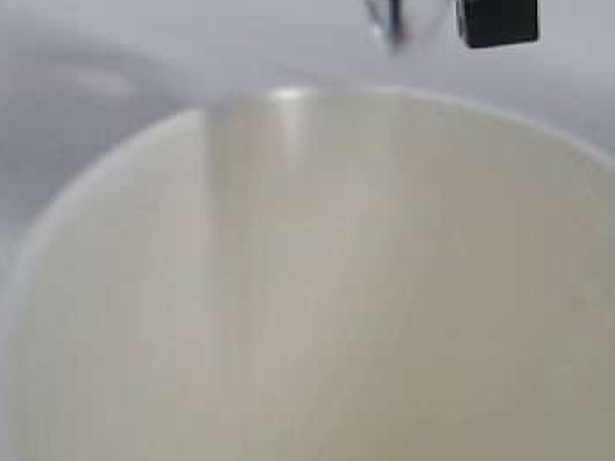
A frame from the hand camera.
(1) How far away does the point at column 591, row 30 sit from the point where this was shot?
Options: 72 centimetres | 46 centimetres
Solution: 46 centimetres
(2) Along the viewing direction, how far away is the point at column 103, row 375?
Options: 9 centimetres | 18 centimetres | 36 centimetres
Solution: 9 centimetres
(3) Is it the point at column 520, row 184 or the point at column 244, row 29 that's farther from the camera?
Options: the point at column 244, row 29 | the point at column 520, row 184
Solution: the point at column 244, row 29
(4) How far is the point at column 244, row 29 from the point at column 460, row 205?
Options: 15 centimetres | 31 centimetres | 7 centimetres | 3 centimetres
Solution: 31 centimetres
